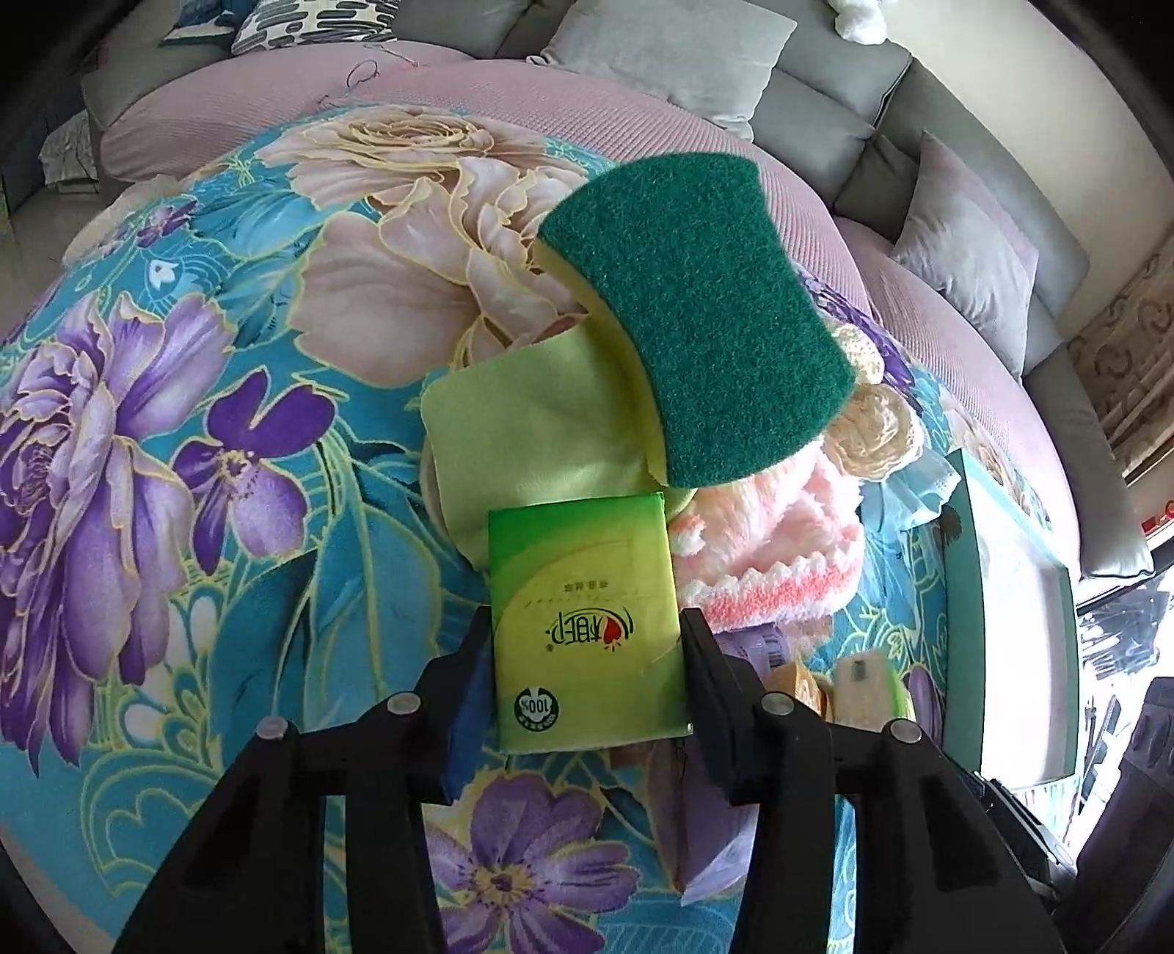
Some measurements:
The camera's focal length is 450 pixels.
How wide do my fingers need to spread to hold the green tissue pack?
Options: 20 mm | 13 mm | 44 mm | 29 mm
44 mm
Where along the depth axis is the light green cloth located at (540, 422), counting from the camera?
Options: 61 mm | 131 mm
131 mm
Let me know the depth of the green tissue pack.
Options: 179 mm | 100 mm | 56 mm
100 mm
